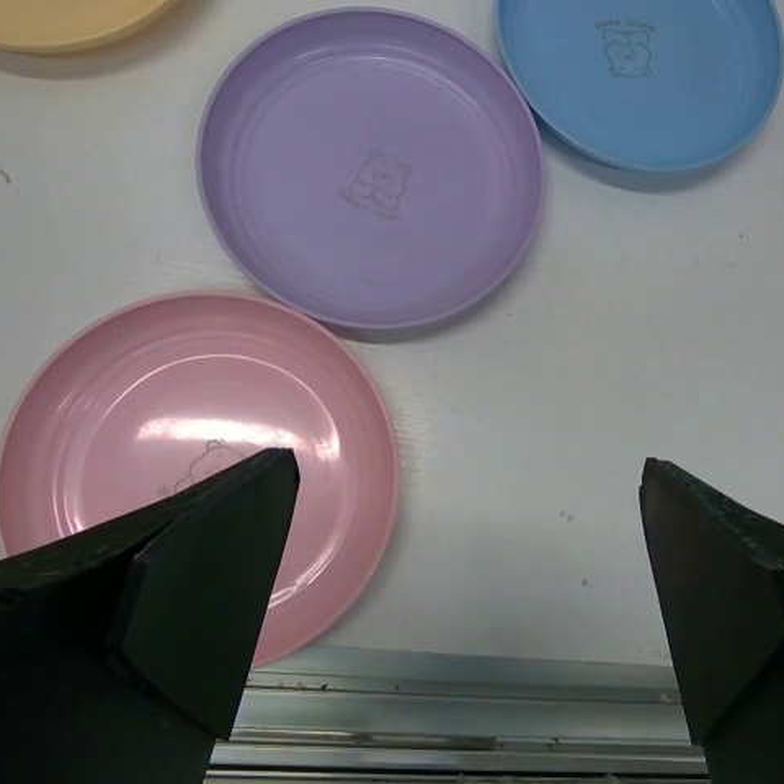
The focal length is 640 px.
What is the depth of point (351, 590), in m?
0.339
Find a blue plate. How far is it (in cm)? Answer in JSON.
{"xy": [655, 85], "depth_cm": 43.4}
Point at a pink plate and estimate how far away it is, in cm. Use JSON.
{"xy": [187, 383], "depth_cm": 35.1}
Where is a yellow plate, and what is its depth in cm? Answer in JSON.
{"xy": [23, 28], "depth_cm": 35.9}
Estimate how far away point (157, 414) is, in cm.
34.6
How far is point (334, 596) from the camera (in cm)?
34.1
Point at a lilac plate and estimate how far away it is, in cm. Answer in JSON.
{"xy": [371, 164], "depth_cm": 39.1}
